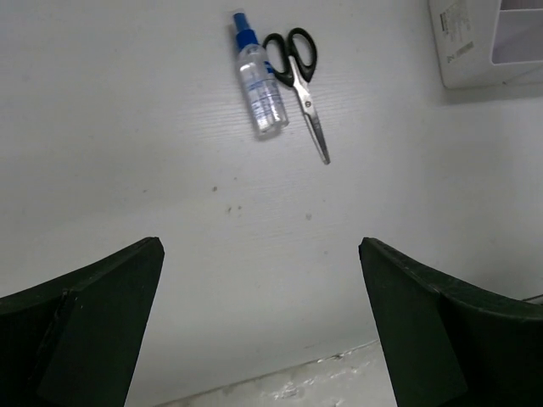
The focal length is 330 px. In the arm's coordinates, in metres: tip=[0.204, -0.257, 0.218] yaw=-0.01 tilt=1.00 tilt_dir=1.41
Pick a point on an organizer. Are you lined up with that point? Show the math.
Organizer: pixel (489, 40)
Going straight down, the gripper lands at: (223, 240)
Error right in the picture ≈ 0.273 m
Error up in the picture ≈ 0.213 m
Picture right, in the arm's axes = (cos(yaw), sin(yaw)) = (cos(-0.01), sin(-0.01)) = (1.000, -0.010)
Picture up, in the arm's axes = (-sin(yaw), cos(yaw)) = (0.010, 1.000)
Move = error right × picture right + error up × picture up = 0.273 × (1.000, -0.010) + 0.213 × (0.010, 1.000) = (0.275, 0.210) m
Goal = tip + move = (0.204, -0.257) + (0.275, 0.210) = (0.479, -0.047) m
Length of the move = √(0.275² + 0.210²) = 0.346 m
Lined up (within 0.02 m)? 0.346 ≥ 0.02, so no
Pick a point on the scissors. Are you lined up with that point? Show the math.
Scissors: pixel (297, 75)
Going straight down, the gripper lands at: (223, 240)
Error right in the picture ≈ 0.080 m
Error up in the picture ≈ 0.185 m
Picture right, in the arm's axes = (cos(yaw), sin(yaw)) = (cos(-0.01), sin(-0.01)) = (1.000, -0.010)
Picture up, in the arm's axes = (-sin(yaw), cos(yaw)) = (0.010, 1.000)
Move = error right × picture right + error up × picture up = 0.080 × (1.000, -0.010) + 0.185 × (0.010, 1.000) = (0.082, 0.184) m
Goal = tip + move = (0.204, -0.257) + (0.082, 0.184) = (0.286, -0.073) m
Length of the move = √(0.082² + 0.184²) = 0.201 m
Lined up (within 0.02 m)? 0.201 ≥ 0.02, so no
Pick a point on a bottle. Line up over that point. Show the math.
Bottle: pixel (259, 82)
Going straight down, the gripper lands at: (223, 240)
Error right in the picture ≈ 0.032 m
Error up in the picture ≈ 0.163 m
Picture right, in the arm's axes = (cos(yaw), sin(yaw)) = (cos(-0.01), sin(-0.01)) = (1.000, -0.010)
Picture up, in the arm's axes = (-sin(yaw), cos(yaw)) = (0.010, 1.000)
Move = error right × picture right + error up × picture up = 0.032 × (1.000, -0.010) + 0.163 × (0.010, 1.000) = (0.034, 0.163) m
Goal = tip + move = (0.204, -0.257) + (0.034, 0.163) = (0.238, -0.094) m
Length of the move = √(0.034² + 0.163²) = 0.167 m
Already lined up (within 0.02 m)? 0.167 ≥ 0.02, so no
